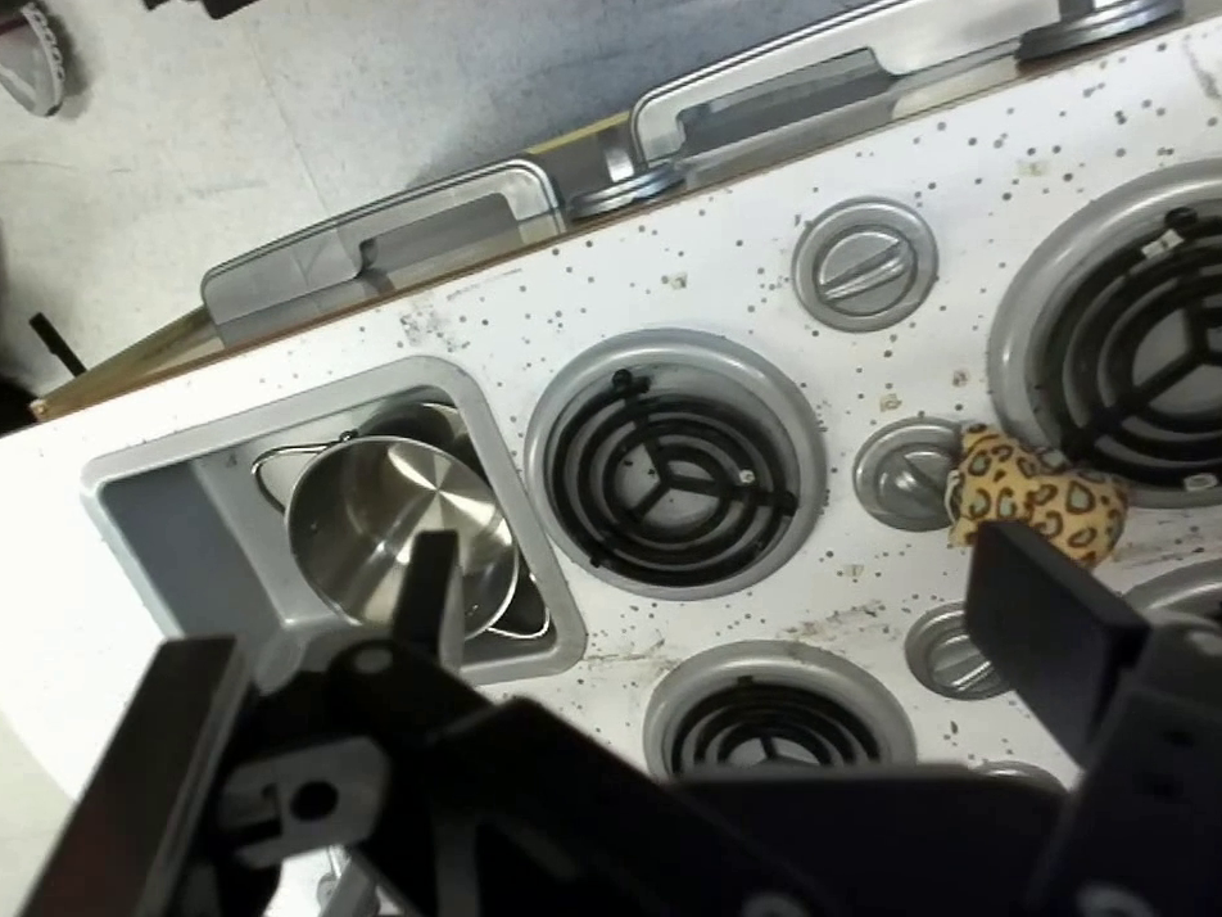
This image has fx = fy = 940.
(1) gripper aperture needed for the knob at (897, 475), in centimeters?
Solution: It's about 3.8 centimeters across.
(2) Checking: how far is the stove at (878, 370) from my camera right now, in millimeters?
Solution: Estimated at 385 millimeters.
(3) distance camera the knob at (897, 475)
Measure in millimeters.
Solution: The camera is 395 millimeters from the knob at (897, 475).
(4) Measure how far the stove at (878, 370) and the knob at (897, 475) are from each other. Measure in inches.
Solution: Roughly 1.8 inches in a straight line.
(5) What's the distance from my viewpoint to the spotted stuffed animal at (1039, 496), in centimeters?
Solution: Looks like 35.8 centimeters.
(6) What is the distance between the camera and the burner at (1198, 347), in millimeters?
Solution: It's about 346 millimeters away.
